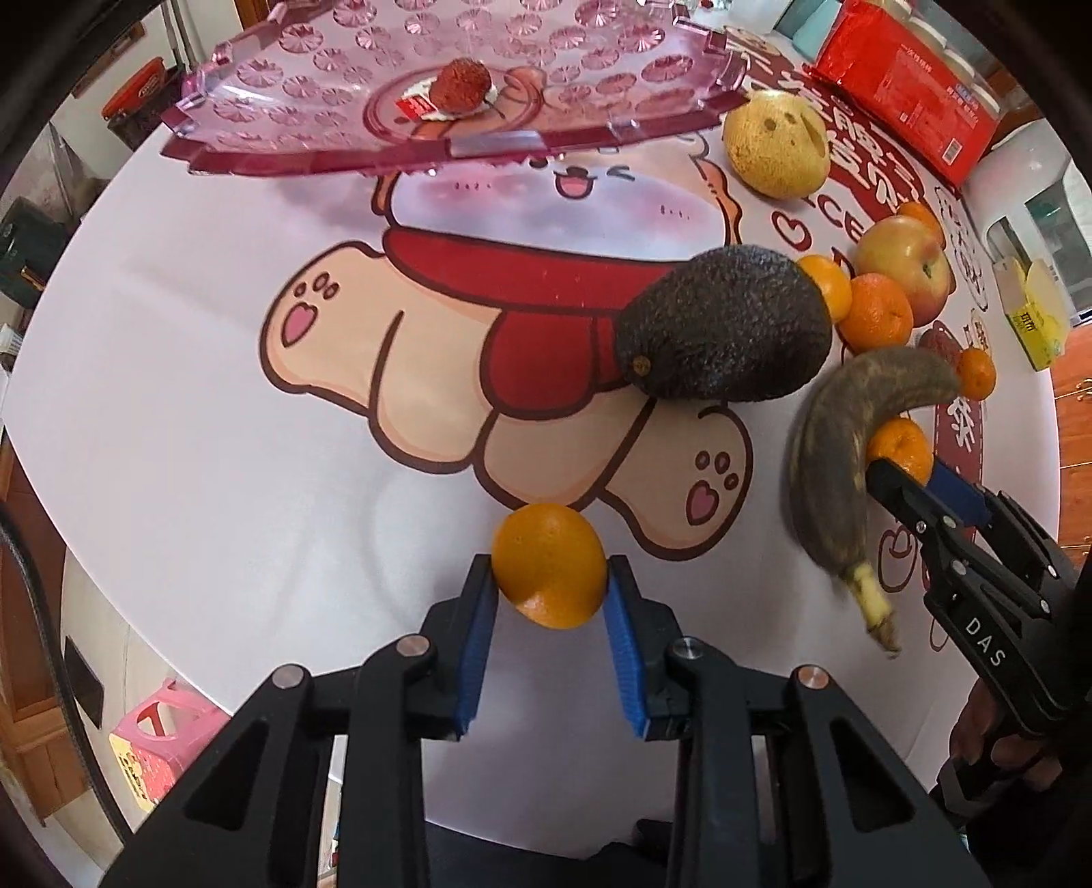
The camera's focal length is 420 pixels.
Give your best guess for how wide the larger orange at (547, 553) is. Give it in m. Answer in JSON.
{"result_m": 0.031}
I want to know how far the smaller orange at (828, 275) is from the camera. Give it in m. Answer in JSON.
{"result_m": 0.148}
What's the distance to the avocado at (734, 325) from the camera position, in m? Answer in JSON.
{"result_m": 0.115}
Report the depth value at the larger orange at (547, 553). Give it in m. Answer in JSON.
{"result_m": 0.105}
